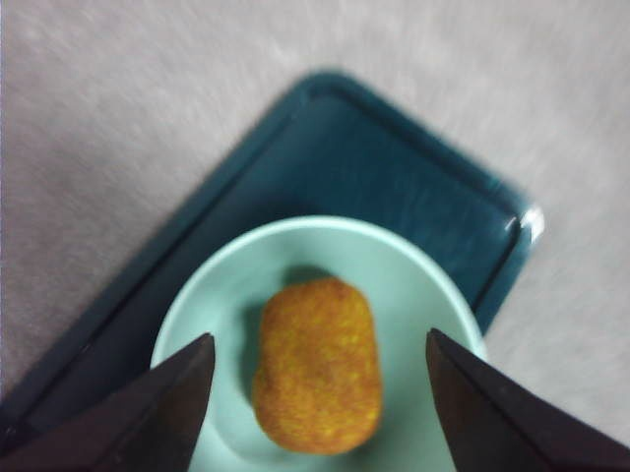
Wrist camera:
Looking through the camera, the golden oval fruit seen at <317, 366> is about 0.174 m away.
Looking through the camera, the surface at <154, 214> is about 0.233 m away.
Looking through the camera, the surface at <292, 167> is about 0.250 m away.
